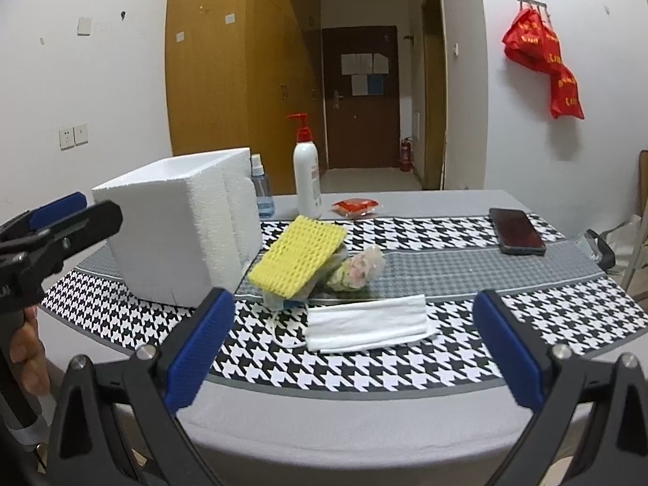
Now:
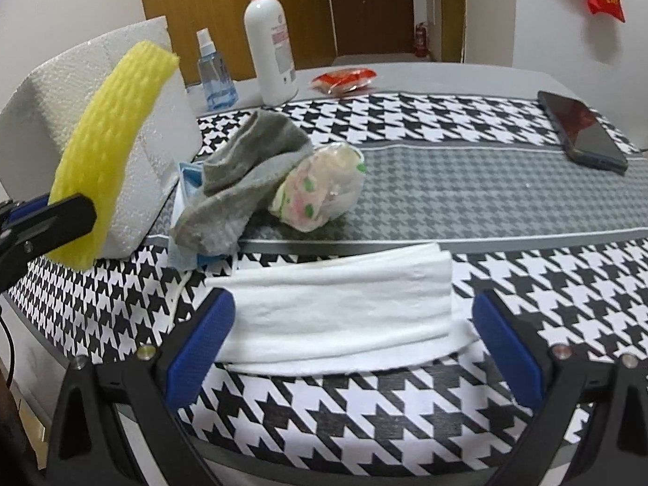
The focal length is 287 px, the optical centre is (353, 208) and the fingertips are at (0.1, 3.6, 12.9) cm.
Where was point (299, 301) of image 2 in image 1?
[359, 316]
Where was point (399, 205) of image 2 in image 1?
[397, 283]
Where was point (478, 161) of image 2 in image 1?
[442, 259]
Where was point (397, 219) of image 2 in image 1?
[397, 289]
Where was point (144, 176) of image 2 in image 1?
[234, 260]
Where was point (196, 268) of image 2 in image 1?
[282, 311]
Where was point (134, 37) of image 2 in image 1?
[235, 165]
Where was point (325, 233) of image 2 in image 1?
[359, 296]
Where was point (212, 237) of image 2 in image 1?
[299, 293]
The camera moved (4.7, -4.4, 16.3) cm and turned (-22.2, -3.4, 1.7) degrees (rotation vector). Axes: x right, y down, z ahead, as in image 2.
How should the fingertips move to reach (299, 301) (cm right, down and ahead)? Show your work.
Match in image 1: (359, 316)
Lens distortion: small
With the camera's turn undone = (359, 316) rotated by (22.2, 3.4, -1.7) degrees = (377, 200)
Shift in y = 200 - 301 = -101 px
Pixels from centre = 200 - 208 = -8 px
Depth = (focal length · move down - pixels from centre · move ahead) / shift = (287 · (-4.4) - (-8) · 16.3) / (-101) = (-1262.8 - (-130.4)) / (-101) = -1132.4 / (-101) = 11.2 cm
Right of the camera ≈ -2.2 cm
Down from the camera ≈ 3.8 cm
From the fingertips = (right, down, depth) - fingertips = (-2.2, 3.8, 11.2) - (0.1, 3.6, 12.9) = (-2.3, 0.2, -1.7) cm
Is that point where the fingertips would close? maybe
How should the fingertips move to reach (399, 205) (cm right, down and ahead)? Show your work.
Match in image 1: (397, 283)
Lens distortion: too large to triangulate
Depth by eye ≈ 19.0 cm
Right of the camera = (x - centre x) · depth / focal length = (399 - 353) · 19.0 / 287 = 3.0 cm
Down from the camera = (y - centre y) · depth / focal length = (205 - 208) · 19.0 / 287 = -0.2 cm
From the fingertips = (right, down, depth) - fingertips = (3.0, -0.2, 19.0) - (0.1, 3.6, 12.9) = (2.9, -3.8, 6.1) cm
Is that point where the fingertips would close? no
